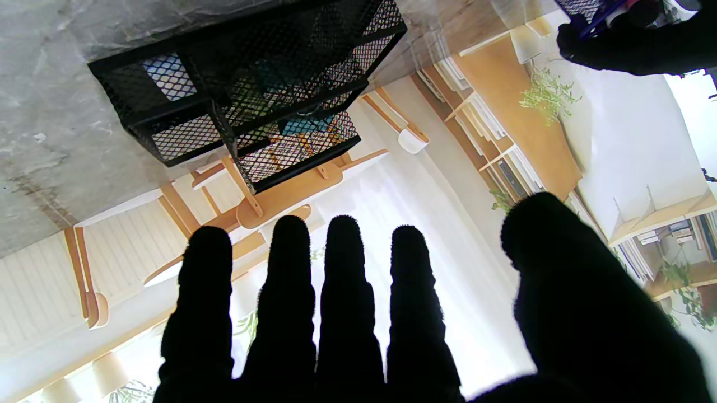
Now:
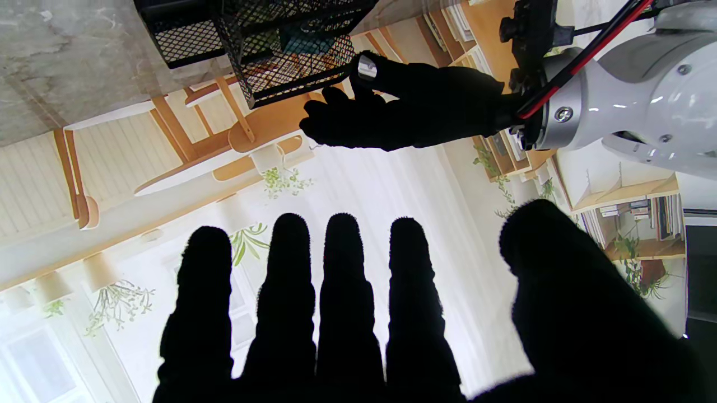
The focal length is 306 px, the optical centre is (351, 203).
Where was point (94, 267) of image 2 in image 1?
[105, 369]
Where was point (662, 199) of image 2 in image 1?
[703, 217]
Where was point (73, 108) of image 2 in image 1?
[81, 208]
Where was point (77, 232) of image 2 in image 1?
[86, 332]
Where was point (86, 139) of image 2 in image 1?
[96, 234]
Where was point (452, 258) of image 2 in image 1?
[487, 316]
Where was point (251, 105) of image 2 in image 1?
[253, 191]
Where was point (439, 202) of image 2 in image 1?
[462, 255]
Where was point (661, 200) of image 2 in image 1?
[702, 218]
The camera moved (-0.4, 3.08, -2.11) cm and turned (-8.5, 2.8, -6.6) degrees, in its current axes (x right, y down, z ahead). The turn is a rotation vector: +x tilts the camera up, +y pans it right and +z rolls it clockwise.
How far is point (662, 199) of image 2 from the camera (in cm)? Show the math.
In image 1: (703, 217)
Lens distortion: too large to triangulate
Depth by eye ≈ 83.9 cm
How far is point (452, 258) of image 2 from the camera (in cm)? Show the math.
In image 1: (487, 316)
Lens distortion: small
With the camera's turn undone = (487, 316) rotated by (8.5, -2.8, 6.6) degrees = (454, 278)
Disparity in y = 278 - 258 = 20 px
Pixels from centre = 278 - 203 = 75 px
Depth = (focal length * move down - pixels from centre * move ahead) / disparity = (306 * 3.08 - 75 * (-2.11)) / 20 = (942.48 - (-158.25)) / 20 = 1100.73 / 20 = 55.0 cm
